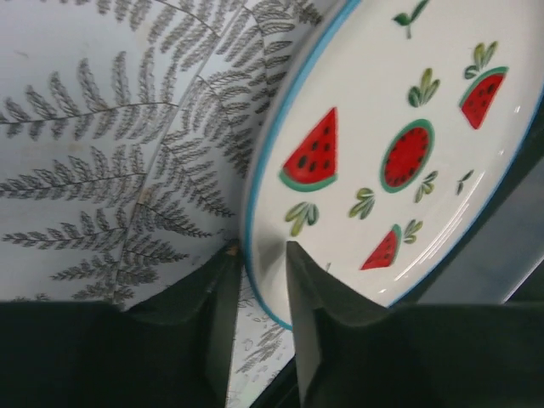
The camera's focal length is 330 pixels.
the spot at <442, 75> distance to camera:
6.2 inches
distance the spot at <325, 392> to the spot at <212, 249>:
3.5 inches
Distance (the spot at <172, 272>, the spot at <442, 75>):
6.0 inches
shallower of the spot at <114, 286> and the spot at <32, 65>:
the spot at <32, 65>
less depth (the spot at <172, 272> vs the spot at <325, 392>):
the spot at <325, 392>
